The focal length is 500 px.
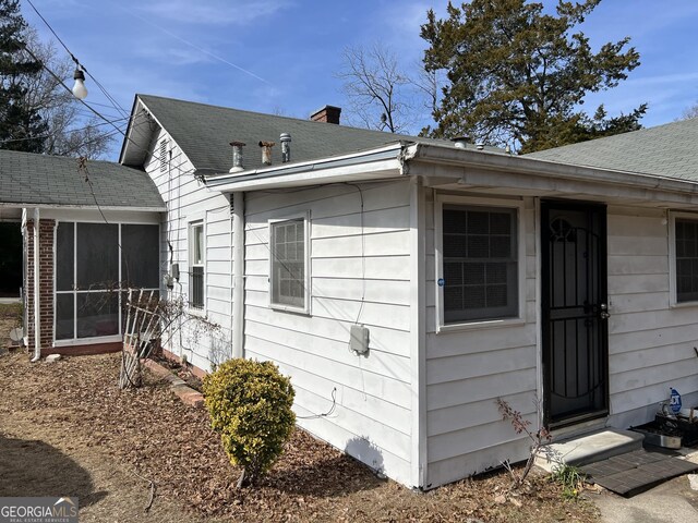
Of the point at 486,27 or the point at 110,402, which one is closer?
the point at 110,402

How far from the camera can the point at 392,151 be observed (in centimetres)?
336

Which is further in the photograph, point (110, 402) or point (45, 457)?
point (110, 402)

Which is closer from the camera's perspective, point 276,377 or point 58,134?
point 276,377

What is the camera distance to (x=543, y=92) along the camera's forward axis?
79.5 feet

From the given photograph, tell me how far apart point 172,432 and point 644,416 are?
5116 mm

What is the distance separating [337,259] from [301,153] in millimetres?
4619

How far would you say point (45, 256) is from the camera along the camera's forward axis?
8.83 metres

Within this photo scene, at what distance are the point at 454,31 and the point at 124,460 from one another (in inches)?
1068

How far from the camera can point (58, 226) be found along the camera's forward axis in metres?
9.02

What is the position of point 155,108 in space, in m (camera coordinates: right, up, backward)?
(-3.55, 2.81, -9.12)

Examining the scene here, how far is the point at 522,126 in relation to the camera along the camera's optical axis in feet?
79.9

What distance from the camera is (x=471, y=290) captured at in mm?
4250

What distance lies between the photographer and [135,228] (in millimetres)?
9781

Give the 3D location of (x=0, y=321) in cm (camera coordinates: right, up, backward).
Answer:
(-1001, -174, -1429)

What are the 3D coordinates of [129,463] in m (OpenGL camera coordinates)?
(-1.97, -1.82, -4.47)

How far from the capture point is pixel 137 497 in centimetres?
383

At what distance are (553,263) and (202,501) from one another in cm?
375

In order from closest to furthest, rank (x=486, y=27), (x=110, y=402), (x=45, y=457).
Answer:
1. (x=45, y=457)
2. (x=110, y=402)
3. (x=486, y=27)

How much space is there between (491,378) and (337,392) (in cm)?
148

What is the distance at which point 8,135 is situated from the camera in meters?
25.3

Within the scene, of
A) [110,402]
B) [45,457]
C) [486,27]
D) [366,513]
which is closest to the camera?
[366,513]

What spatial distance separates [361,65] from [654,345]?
24.3m
